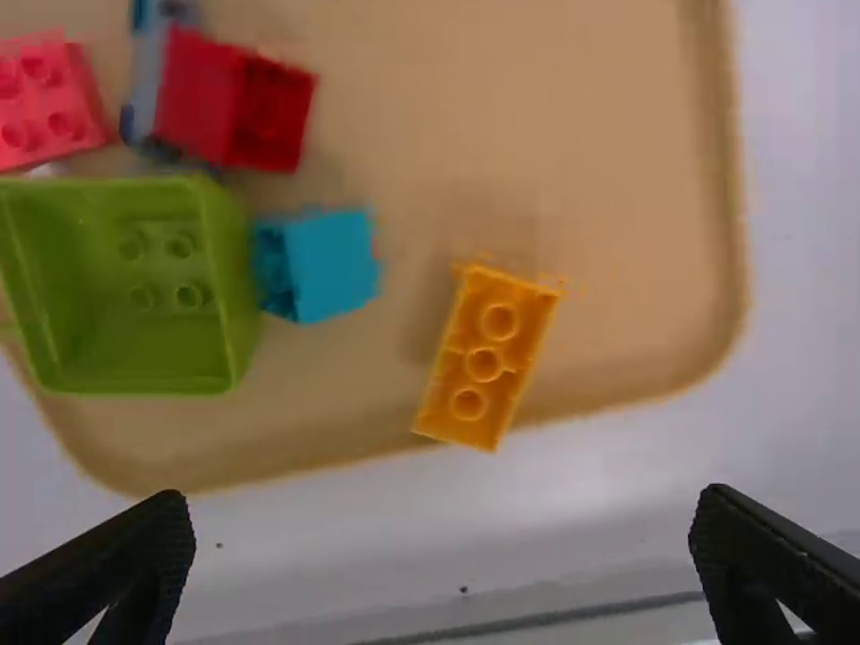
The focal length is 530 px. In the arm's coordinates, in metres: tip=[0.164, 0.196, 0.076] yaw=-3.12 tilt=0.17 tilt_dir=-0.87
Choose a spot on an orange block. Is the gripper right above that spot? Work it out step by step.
Orange block: at (488, 354)
Spot straight below the gripper: (470, 347)
Error right in the picture: about 0.006 m
Error up in the picture: about -0.003 m
Picture right, in the arm's axes = (cos(yaw), sin(yaw)) = (cos(-3.12), sin(-3.12)) = (-1.000, -0.022)
Picture up, in the arm's axes = (-sin(yaw), cos(yaw)) = (0.022, -1.000)
Move = error right * picture right + error up * picture up = 0.006 * (-1.000, -0.022) + (-0.003) * (0.022, -1.000) = (-0.006, 0.003) m
New position = tip + move = (0.164, 0.196) + (-0.006, 0.003) = (0.158, 0.199) m
Length of the move = sqrt((-0.006)^2 + 0.003^2) = 0.007 m
Lined up (within 0.02 m)? 0.007 < 0.02, so yes
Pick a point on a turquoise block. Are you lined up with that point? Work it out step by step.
Turquoise block: at (321, 265)
Spot straight below the gripper: (470, 347)
Error right in the picture: about -0.047 m
Error up in the picture: about 0.029 m
Picture right, in the arm's axes = (cos(yaw), sin(yaw)) = (cos(-3.12), sin(-3.12)) = (-1.000, -0.022)
Picture up, in the arm's axes = (-sin(yaw), cos(yaw)) = (0.022, -1.000)
Move = error right * picture right + error up * picture up = -0.047 * (-1.000, -0.022) + 0.029 * (0.022, -1.000) = (0.048, -0.028) m
New position = tip + move = (0.164, 0.196) + (0.048, -0.028) = (0.212, 0.168) m
Length of the move = sqrt(0.048^2 + (-0.028)^2) = 0.056 m
Lined up (within 0.02 m)? 0.056 >= 0.02, so no
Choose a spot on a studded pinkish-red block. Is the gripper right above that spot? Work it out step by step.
Studded pinkish-red block: at (49, 105)
Spot straight below the gripper: (470, 347)
Error right in the picture: about -0.132 m
Error up in the picture: about 0.078 m
Picture right, in the arm's axes = (cos(yaw), sin(yaw)) = (cos(-3.12), sin(-3.12)) = (-1.000, -0.022)
Picture up, in the arm's axes = (-sin(yaw), cos(yaw)) = (0.022, -1.000)
Move = error right * picture right + error up * picture up = -0.132 * (-1.000, -0.022) + 0.078 * (0.022, -1.000) = (0.134, -0.075) m
New position = tip + move = (0.164, 0.196) + (0.134, -0.075) = (0.298, 0.121) m
Length of the move = sqrt(0.134^2 + (-0.075)^2) = 0.154 m
Lined up (within 0.02 m)? 0.154 >= 0.02, so no
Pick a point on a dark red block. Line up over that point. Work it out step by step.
Dark red block: at (233, 105)
Spot straight below the gripper: (470, 347)
Error right in the picture: about -0.066 m
Error up in the picture: about 0.076 m
Picture right, in the arm's axes = (cos(yaw), sin(yaw)) = (cos(-3.12), sin(-3.12)) = (-1.000, -0.022)
Picture up, in the arm's axes = (-sin(yaw), cos(yaw)) = (0.022, -1.000)
Move = error right * picture right + error up * picture up = -0.066 * (-1.000, -0.022) + 0.076 * (0.022, -1.000) = (0.068, -0.075) m
New position = tip + move = (0.164, 0.196) + (0.068, -0.075) = (0.232, 0.121) m
Length of the move = sqrt(0.068^2 + (-0.075)^2) = 0.101 m
Lined up already (within 0.02 m)? 0.101 >= 0.02, so no
